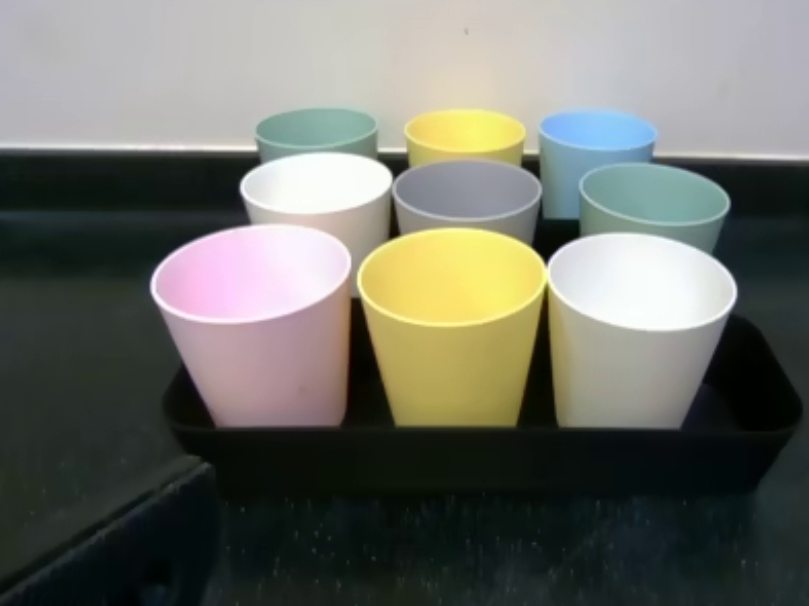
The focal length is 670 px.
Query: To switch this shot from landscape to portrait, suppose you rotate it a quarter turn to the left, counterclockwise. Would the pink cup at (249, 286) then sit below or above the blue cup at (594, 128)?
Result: Below.
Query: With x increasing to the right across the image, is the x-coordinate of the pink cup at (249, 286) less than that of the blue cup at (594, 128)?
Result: Yes.
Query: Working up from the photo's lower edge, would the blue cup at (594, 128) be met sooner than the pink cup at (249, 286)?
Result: No.
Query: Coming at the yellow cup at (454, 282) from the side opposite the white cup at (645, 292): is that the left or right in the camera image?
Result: Left.
